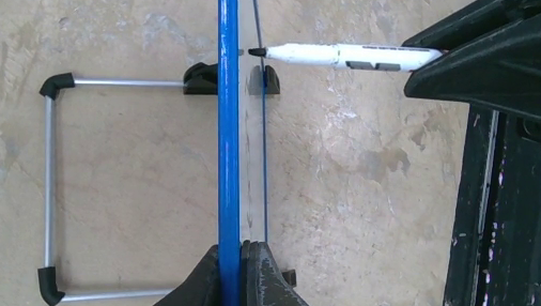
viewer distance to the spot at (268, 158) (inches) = 14
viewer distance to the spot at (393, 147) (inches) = 15
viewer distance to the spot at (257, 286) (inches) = 4
